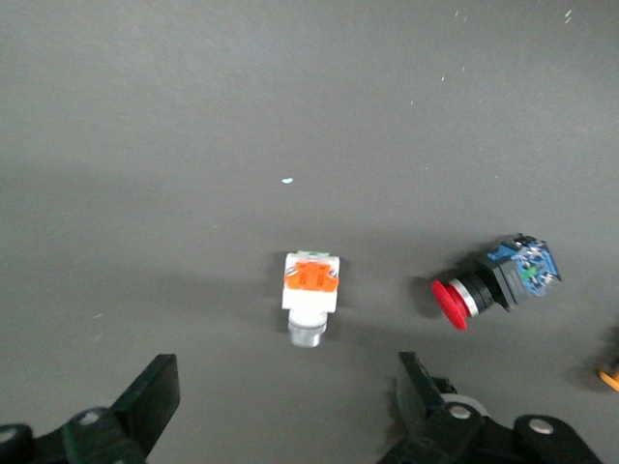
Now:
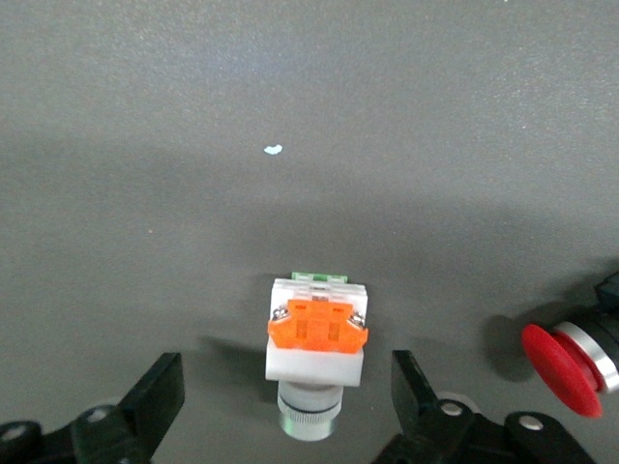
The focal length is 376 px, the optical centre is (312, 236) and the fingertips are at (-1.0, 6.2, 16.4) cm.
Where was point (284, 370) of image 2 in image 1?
[293, 302]
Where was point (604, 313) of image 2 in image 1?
[475, 273]
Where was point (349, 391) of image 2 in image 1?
[330, 315]
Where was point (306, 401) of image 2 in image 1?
[304, 321]
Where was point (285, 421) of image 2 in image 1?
[293, 336]
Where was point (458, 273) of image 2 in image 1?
[393, 251]
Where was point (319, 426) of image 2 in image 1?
[312, 337]
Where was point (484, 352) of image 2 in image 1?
[408, 297]
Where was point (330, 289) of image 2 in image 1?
[318, 258]
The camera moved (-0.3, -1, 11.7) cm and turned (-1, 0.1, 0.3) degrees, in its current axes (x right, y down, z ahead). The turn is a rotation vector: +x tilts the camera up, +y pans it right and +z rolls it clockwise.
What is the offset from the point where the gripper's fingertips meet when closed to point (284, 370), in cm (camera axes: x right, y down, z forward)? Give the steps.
Same point in image 1: (293, 302)
Lens distortion: small
Corrected for the turn = (293, 302) rotated by (1, -0.1, -0.3) degrees = (293, 295)
Shift in y = 295 - 370 = -75 px
Pixels from centre = 295 - 236 = 59 px
Depth = (focal length * move down - pixels from centre * move ahead) / shift = (376 * (-1) - 59 * 11.7) / (-75) = (-376 - 690.3) / (-75) = -1066.3 / (-75) = 14.2 cm
Right of the camera = (x - centre x) * depth / focal length = (284 - 312) * 14.2 / 376 = -1.1 cm
Down from the camera = (y - centre y) * depth / focal length = (370 - 236) * 14.2 / 376 = 5.1 cm
Offset = (right, down, depth) - fingertips = (-1.1, 5.1, 14.2) - (-1.0, 6.2, 16.4) = (-0.1, -1.1, -2.2) cm
Would the fingertips close on that exact spot? maybe
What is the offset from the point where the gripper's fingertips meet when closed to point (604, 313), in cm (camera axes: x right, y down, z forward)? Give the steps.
Same point in image 1: (475, 273)
Lens distortion: small
Corrected for the turn = (475, 273) rotated by (1, -0.1, -0.3) degrees = (474, 266)
Shift in x = 474 - 604 = -130 px
Pixels from centre = 474 - 312 = 162 px
Depth = (focal length * move right - pixels from centre * move ahead) / shift = (376 * (-0.3) - 162 * 11.7) / (-130) = (-112.8 - 1895.4) / (-130) = -2008.2 / (-130) = 15.4 cm
Right of the camera: about 12.1 cm
Down from the camera: about 3.2 cm
Offset = (right, down, depth) - fingertips = (12.1, 3.2, 15.4) - (-1.0, 6.2, 16.4) = (13.1, -3.0, -1.0) cm
Would the fingertips close on that exact spot? no
